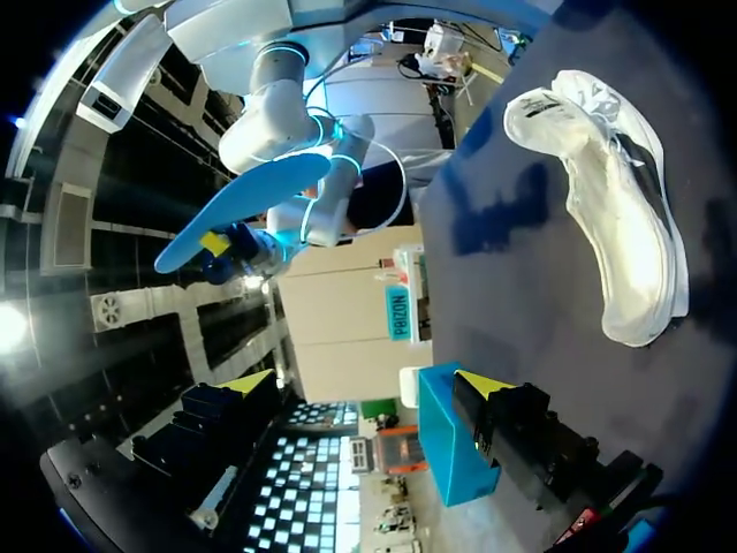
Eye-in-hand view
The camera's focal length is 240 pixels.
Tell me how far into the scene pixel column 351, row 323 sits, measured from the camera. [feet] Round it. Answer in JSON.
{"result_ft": 8}
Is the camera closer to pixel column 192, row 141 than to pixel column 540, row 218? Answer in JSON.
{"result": false}
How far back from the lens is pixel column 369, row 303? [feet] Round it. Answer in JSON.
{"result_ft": 8}
